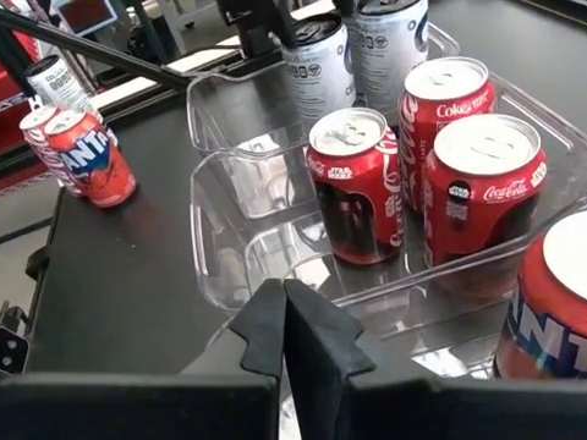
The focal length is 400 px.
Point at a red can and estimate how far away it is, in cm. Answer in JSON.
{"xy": [354, 146], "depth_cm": 26.9}
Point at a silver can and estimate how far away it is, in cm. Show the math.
Location: (318, 60)
Endpoints: (290, 78), (351, 62)
Span in the image = sqrt((351 - 290)^2 + (78 - 62)^2) = 63 px
Actual span ≈ 5.4 cm
Distance = focal length * actual span / span in the image = 400 * 5.4 / 63 = 34.3 cm
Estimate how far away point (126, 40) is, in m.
2.758
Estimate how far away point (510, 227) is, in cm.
23.6
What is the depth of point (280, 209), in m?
0.432
